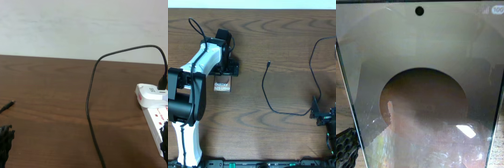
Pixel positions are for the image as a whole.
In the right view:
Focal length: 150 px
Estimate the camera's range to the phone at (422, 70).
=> 3.0 inches.
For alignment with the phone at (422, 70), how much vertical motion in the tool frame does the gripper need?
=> Up: 1.8 inches.
